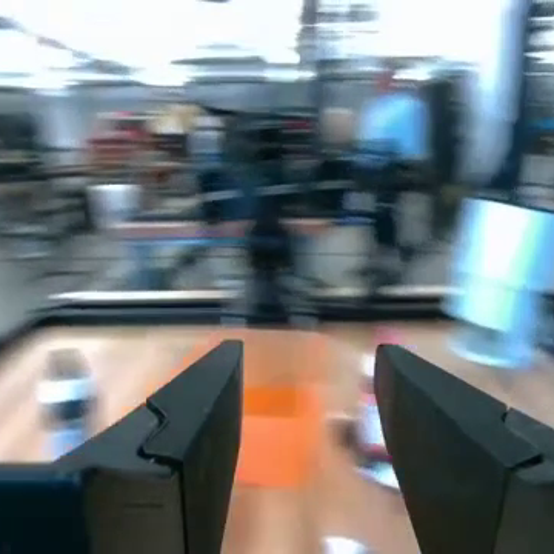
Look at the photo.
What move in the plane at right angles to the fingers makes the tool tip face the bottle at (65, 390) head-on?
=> 17.7 centimetres to the left and 16.3 centimetres down.
